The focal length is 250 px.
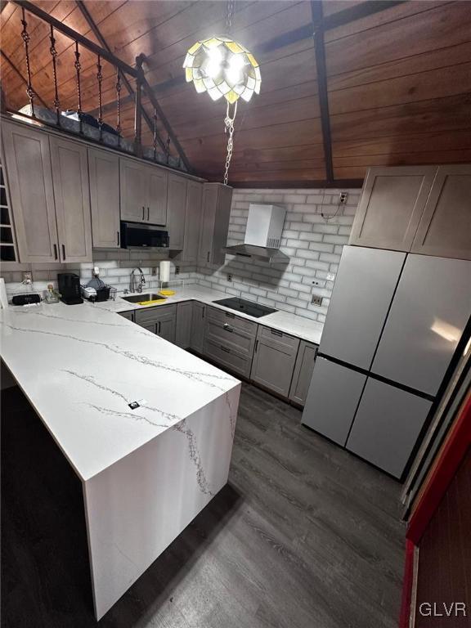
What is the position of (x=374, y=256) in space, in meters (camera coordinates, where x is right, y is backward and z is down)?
(1.08, -1.94, -0.45)

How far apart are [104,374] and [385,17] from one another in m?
2.63

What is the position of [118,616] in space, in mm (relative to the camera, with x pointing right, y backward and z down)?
(-556, -1182, 1432)

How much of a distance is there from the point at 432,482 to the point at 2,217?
147 inches

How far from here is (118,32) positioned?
217cm

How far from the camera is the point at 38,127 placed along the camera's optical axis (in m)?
2.00

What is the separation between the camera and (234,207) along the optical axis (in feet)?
11.7

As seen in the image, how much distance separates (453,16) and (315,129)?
99 cm

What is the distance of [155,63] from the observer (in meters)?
2.30

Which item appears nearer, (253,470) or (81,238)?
(253,470)

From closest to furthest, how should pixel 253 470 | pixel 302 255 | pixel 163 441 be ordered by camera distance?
pixel 163 441, pixel 253 470, pixel 302 255

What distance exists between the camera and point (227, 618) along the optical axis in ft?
3.98

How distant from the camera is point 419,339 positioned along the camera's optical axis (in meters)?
1.84

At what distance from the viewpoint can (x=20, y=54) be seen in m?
2.91

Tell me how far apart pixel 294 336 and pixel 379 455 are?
124 centimetres

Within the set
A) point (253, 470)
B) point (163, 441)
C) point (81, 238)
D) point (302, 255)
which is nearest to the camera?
point (163, 441)

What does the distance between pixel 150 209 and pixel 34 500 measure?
2.79 m

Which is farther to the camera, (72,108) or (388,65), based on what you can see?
(72,108)

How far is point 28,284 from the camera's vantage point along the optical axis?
2422mm

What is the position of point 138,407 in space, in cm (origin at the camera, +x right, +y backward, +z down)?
(-48, -122, 46)

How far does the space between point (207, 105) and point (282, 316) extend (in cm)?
232

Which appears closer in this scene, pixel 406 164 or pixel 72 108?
pixel 406 164

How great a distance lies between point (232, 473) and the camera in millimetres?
1977
